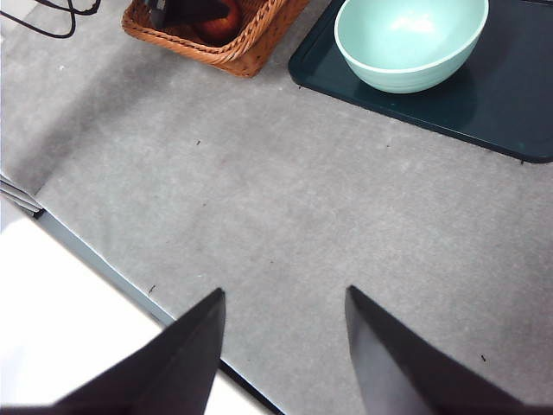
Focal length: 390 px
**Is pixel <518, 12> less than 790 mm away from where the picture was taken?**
yes

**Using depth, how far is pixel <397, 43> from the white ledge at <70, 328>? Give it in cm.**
approx. 41.5 cm

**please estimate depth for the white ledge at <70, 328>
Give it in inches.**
approx. 14.8 in

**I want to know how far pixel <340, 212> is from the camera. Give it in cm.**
approx. 33.3 cm

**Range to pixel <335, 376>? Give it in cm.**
approx. 28.2 cm

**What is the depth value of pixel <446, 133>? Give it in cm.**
approx. 33.1 cm

